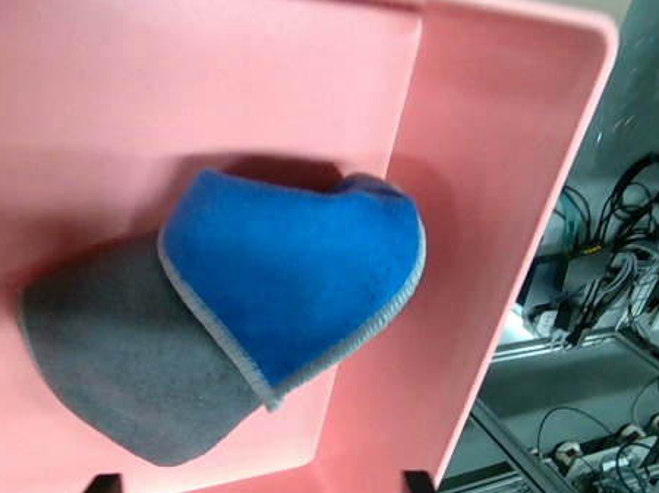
Compute the depth of the pink bin at pixel (520,192) in camera coordinates.
The picture puts the pink bin at pixel (520,192) at a depth of 23.2 cm.
Compute the depth of the cloth at pixel (226,324) in camera coordinates.
The picture puts the cloth at pixel (226,324) at a depth of 22.2 cm.
Compute the depth of the spot at (369,283) in camera coordinates.
The picture puts the spot at (369,283) at a depth of 21.7 cm.
Compute the depth of the spot at (81,281) in camera coordinates.
The picture puts the spot at (81,281) at a depth of 23.8 cm.
Compute the depth of the spot at (18,21) in camera coordinates.
The picture puts the spot at (18,21) at a depth of 20.3 cm.
Compute the depth of the spot at (387,95) in camera coordinates.
The picture puts the spot at (387,95) at a depth of 28.6 cm.
